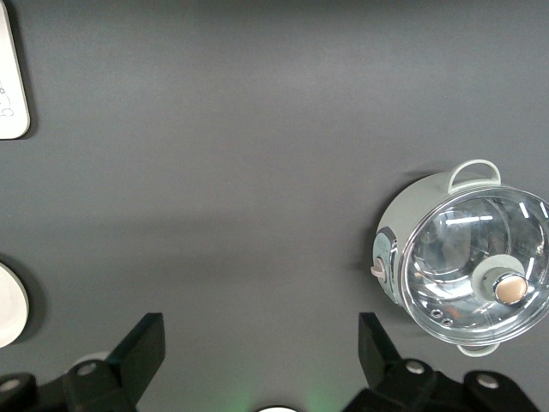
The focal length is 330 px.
**Find the depth of the surface at (161, 221).**
About 58.5 centimetres.

**For the surface at (159, 330) and the surface at (105, 345), which is farther from the camera?**
The surface at (105, 345).

**Camera-to-surface at (526, 37) range?**
About 51.2 centimetres.

**How far does the camera sit from the surface at (266, 259)?**
About 60.4 centimetres.

